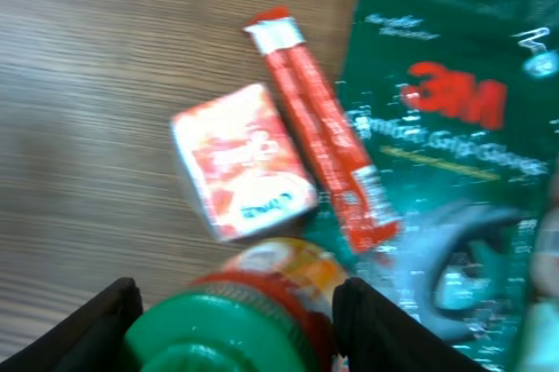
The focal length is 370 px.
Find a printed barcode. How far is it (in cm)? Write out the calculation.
Position in the image: (364, 175)
Opposite edges: (362, 167), (386, 223)
Size in the image = √((386 - 362)² + (223 - 167)²) = 61 px
Real size ≈ 3.2 cm
Depth = focal length × real size / size in the image = 370 × 3.2 / 61 = 19.4 cm
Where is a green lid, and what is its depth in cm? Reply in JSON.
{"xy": [204, 332], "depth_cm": 7.0}
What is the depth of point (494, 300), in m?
0.20
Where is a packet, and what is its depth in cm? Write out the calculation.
Position in the image: (472, 56)
Opposite edges: (351, 123), (550, 178)
Size in the image = √((550 - 351)² + (178 - 123)²) = 206 px
Real size ≈ 11.9 cm
Depth = focal length × real size / size in the image = 370 × 11.9 / 206 = 21.4 cm
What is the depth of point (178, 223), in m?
0.22
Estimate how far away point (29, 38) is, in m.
0.24
